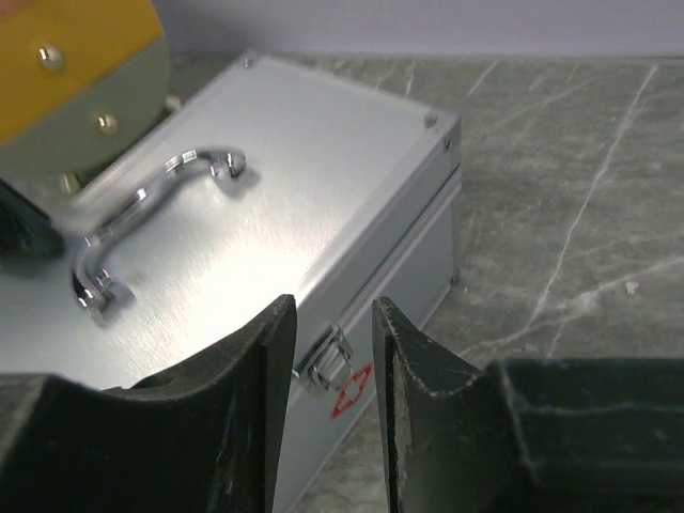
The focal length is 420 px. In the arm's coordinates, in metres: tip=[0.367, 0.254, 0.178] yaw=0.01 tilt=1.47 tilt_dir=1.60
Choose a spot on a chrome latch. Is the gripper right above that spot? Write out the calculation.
Chrome latch: pixel (324, 371)
Going straight down, the gripper lands at: (402, 411)
Gap right in the image: about -0.022 m
Gap up in the image: about -0.007 m (measured in the arm's xy plane; from this camera angle, the point appears above the landing spot)
Image right, in the arm's axes = (cos(yaw), sin(yaw)) = (cos(0.01), sin(0.01)) = (1.000, 0.010)
Image up, in the arm's axes = (-sin(yaw), cos(yaw)) = (-0.010, 1.000)
Move = gap right * image right + gap up * image up = -0.022 * (1.000, 0.010) + (-0.007) * (-0.010, 1.000) = (-0.022, -0.007) m
Target = tip + move = (0.367, 0.254) + (-0.022, -0.007) = (0.345, 0.247) m
Length of the move = sqrt((-0.022)^2 + (-0.007)^2) = 0.023 m
Lined up (within 0.02 m)? 0.023 >= 0.02, so no
